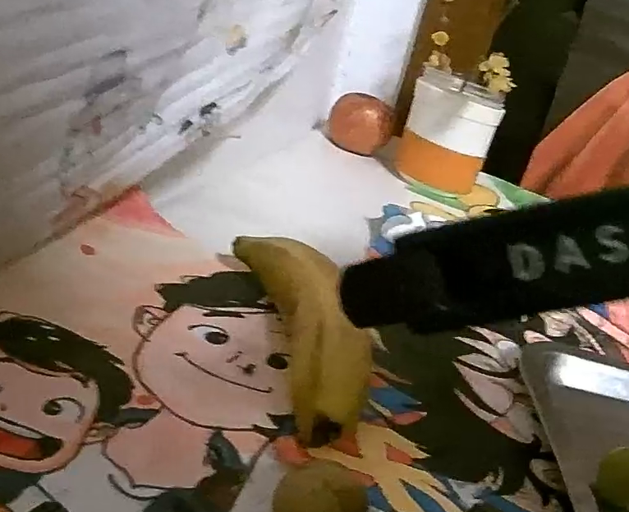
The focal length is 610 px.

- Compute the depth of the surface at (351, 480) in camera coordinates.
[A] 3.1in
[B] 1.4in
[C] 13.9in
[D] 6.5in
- D
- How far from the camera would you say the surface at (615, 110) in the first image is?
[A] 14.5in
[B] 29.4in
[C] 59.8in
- B
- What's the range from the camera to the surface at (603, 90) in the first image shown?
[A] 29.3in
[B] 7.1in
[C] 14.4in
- A
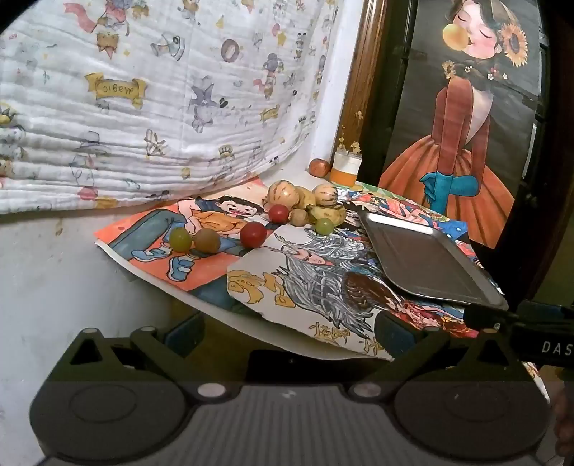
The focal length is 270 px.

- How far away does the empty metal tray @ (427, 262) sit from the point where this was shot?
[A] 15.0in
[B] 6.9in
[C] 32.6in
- A
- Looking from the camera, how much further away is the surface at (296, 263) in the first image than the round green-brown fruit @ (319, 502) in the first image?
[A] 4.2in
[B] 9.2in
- A
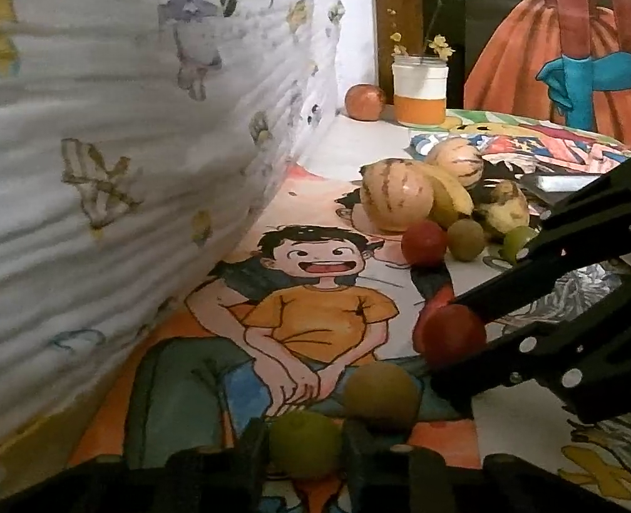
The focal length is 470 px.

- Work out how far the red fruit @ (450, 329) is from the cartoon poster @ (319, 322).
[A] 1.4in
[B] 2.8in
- B
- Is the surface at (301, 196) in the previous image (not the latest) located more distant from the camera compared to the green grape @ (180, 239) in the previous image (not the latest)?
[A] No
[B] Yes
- B
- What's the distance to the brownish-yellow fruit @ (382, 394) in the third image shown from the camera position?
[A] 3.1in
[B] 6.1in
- B
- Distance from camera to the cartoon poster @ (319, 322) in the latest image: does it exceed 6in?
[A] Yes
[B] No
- A
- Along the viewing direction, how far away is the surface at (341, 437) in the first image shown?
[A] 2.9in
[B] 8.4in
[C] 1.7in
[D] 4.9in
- B
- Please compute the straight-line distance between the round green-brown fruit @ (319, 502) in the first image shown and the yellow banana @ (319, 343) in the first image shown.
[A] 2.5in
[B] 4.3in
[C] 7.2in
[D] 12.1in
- A
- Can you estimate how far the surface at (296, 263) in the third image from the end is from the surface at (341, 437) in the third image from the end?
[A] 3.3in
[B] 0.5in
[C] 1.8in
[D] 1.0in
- A
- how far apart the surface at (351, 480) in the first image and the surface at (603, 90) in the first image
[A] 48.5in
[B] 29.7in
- B
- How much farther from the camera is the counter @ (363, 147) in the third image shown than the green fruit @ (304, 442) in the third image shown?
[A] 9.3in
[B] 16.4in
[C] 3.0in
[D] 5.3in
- B
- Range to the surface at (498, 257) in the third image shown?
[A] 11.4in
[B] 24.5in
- A
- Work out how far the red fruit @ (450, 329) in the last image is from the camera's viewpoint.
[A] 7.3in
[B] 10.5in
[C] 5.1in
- A
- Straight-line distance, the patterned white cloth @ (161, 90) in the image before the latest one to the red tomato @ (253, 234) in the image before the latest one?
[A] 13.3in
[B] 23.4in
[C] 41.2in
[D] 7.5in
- D
